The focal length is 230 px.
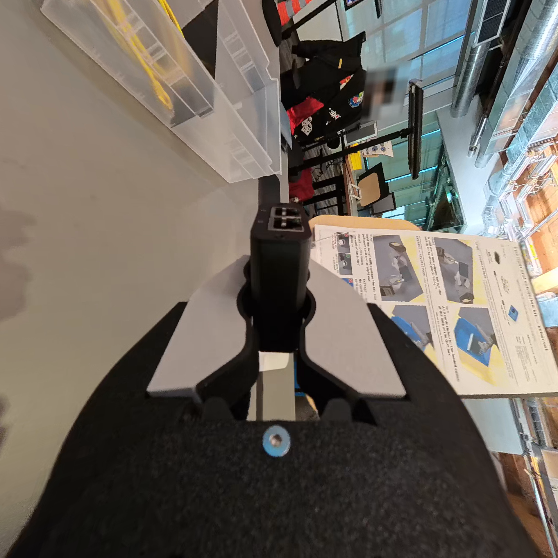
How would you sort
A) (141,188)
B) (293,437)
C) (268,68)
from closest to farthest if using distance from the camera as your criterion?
(293,437)
(141,188)
(268,68)

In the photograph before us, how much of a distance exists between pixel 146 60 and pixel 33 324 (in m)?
0.267

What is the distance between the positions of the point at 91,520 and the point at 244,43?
552mm

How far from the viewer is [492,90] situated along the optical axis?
4.192 metres

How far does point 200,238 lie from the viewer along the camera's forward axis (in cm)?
34.6

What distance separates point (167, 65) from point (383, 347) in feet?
1.069

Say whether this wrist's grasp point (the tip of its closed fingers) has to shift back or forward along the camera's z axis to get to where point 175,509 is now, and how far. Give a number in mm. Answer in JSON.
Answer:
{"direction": "back", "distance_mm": 103}

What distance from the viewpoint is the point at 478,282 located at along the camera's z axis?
1.406 ft

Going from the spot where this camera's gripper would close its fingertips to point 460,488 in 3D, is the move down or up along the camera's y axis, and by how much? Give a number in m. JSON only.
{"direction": "down", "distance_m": 0.049}

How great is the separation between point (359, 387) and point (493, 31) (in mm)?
6055

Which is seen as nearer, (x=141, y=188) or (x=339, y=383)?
(x=339, y=383)

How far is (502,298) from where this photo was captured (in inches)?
16.83

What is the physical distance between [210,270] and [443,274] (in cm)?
40.6

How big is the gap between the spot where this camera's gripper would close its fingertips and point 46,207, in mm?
200

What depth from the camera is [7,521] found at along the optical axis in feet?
0.494

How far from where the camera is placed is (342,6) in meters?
3.851

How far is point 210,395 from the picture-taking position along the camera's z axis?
63mm

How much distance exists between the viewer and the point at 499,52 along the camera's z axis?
4024 millimetres

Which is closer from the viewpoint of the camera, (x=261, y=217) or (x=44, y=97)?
(x=261, y=217)

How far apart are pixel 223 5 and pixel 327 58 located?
1487 mm

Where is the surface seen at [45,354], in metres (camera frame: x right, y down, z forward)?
(-0.177, 0.057, 0.178)

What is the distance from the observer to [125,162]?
25.6 centimetres

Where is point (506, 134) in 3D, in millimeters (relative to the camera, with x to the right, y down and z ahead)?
(3688, -2342, 3792)

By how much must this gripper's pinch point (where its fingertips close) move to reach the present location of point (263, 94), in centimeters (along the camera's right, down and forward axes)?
(-2.9, -34.5, 30.8)

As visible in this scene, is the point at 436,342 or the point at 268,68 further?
the point at 268,68

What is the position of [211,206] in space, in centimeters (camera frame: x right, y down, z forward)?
(-11.0, -11.7, 37.8)

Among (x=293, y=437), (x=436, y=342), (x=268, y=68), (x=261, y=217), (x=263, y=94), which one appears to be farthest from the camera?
(x=268, y=68)
